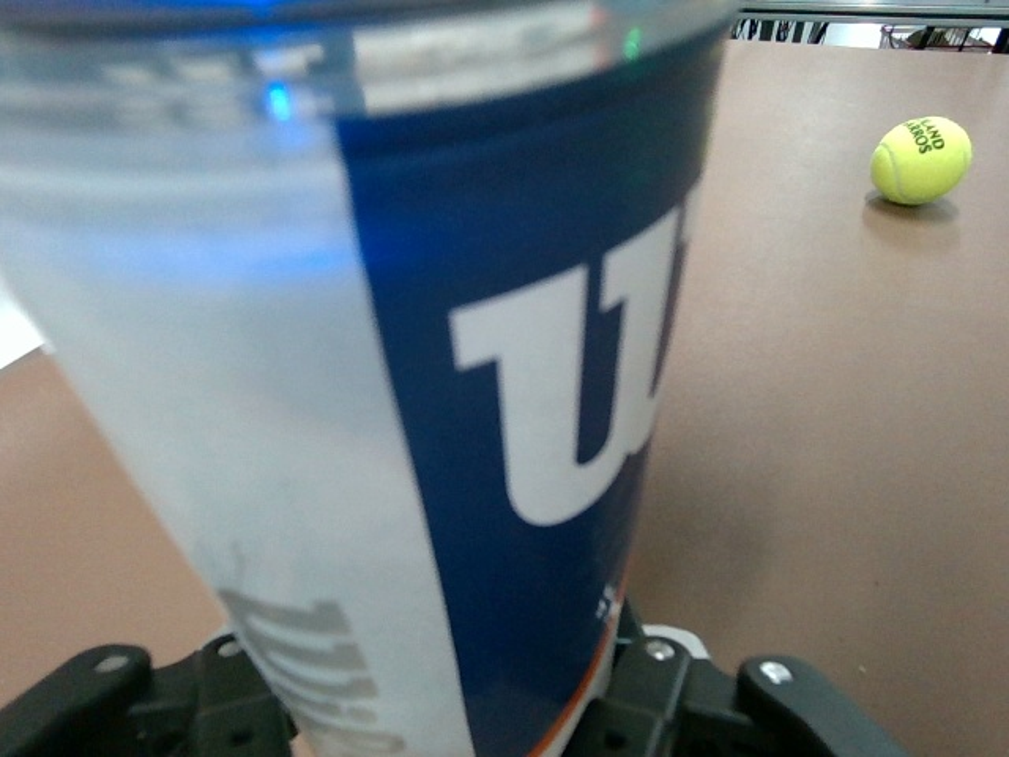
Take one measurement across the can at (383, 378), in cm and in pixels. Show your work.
True span ≈ 8.2 cm
Edge pixels: (70, 378), (659, 378)
Span in pixels = 659 − 70 = 589 px
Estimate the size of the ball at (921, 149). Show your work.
True span ≈ 6.7 cm
Edge pixels: (921, 117), (921, 205)
Span in pixels = 205 − 117 = 88 px
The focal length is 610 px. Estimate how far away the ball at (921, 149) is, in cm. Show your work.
Depth = focal length × true span ÷ span in pixels = 610 × 6.7 ÷ 88 = 46.4 cm
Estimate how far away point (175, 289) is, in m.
0.07
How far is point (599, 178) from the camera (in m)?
0.08
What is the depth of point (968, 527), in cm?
26.1
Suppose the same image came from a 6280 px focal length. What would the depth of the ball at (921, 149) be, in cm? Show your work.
Depth = focal length × true span ÷ span in pixels = 6280 × 6.7 ÷ 88 = 478.1 cm
